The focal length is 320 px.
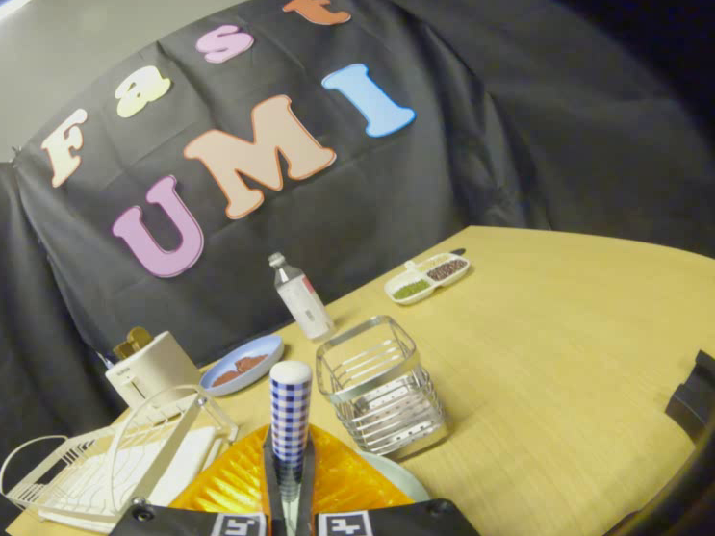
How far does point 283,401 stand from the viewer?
3.44 inches

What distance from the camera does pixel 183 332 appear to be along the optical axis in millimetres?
921

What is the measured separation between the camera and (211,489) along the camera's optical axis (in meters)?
0.07

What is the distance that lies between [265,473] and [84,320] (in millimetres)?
1246

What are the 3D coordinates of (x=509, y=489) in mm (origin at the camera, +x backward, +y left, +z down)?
(-131, -108, 149)

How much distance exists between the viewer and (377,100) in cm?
83.6

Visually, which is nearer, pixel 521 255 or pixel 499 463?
pixel 499 463

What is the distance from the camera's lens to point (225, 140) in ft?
2.77

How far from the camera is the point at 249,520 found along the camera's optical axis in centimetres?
5.1

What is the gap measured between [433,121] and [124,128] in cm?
102.0

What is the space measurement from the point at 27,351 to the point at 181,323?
0.65 meters

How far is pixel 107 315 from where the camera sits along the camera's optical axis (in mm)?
863

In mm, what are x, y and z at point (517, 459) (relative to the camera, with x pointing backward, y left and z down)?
(-154, -118, 138)

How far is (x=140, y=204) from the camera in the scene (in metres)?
0.84

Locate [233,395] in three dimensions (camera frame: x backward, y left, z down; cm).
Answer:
(-47.2, 20.9, 25.1)

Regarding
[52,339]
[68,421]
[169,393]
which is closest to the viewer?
[169,393]

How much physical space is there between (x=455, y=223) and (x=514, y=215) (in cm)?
18.6

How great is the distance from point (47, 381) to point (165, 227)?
2.601ft

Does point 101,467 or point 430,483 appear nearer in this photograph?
point 430,483

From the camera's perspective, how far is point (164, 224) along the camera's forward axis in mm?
860

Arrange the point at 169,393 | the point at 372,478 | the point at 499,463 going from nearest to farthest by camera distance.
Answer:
the point at 372,478 → the point at 499,463 → the point at 169,393

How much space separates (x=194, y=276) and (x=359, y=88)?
86.3 centimetres

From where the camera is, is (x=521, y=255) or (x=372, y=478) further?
(x=521, y=255)
